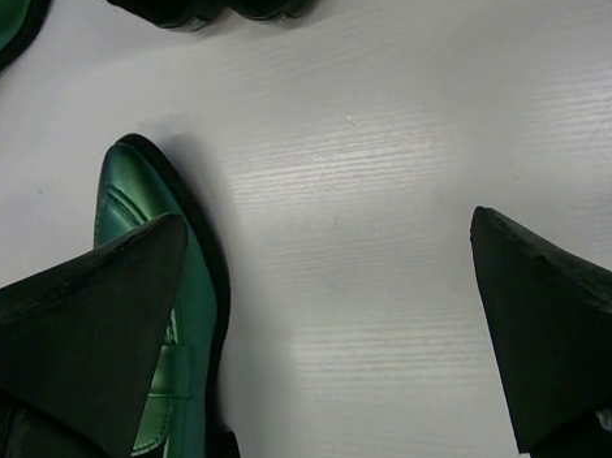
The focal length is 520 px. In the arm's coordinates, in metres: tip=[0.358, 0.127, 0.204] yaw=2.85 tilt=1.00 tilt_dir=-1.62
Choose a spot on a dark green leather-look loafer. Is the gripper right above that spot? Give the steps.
Dark green leather-look loafer: at (141, 188)
Spot straight below the gripper: (442, 209)
Error right in the picture ≈ -0.187 m
Error up in the picture ≈ 0.016 m
Picture right, in the arm's axes = (cos(yaw), sin(yaw)) = (cos(2.85), sin(2.85)) = (-0.958, 0.287)
Picture up, in the arm's axes = (-sin(yaw), cos(yaw)) = (-0.287, -0.958)
Move = error right × picture right + error up × picture up = -0.187 × (-0.958, 0.287) + 0.016 × (-0.287, -0.958) = (0.175, -0.069) m
Target = tip + move = (0.358, 0.127) + (0.175, -0.069) = (0.533, 0.058) m
Length of the move = √(0.175² + (-0.069)²) = 0.188 m
Lined up (within 0.02 m)? 0.188 ≥ 0.02, so no
